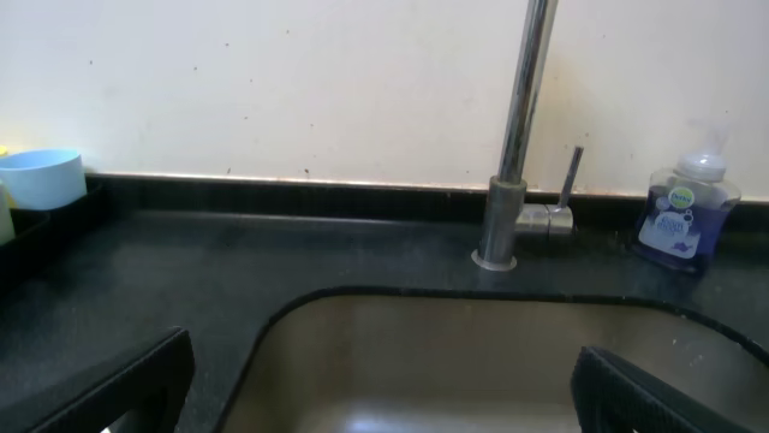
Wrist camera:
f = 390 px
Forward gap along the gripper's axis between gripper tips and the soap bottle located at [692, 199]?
Something like 30.2 cm.

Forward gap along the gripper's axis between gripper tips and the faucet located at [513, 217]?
Something like 27.5 cm.

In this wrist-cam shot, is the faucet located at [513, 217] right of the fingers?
Yes

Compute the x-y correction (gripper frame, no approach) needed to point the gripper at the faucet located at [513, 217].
The sideways and vertical offset from the gripper's axis to the faucet located at [513, 217] is 12.5 cm to the right and 10.9 cm down.

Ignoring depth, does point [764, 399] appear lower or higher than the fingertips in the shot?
Point [764, 399] is lower in the shot.

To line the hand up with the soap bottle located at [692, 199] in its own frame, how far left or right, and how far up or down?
You'd move 31.8 cm to the right and 10.0 cm down.

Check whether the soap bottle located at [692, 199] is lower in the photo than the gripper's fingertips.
No.

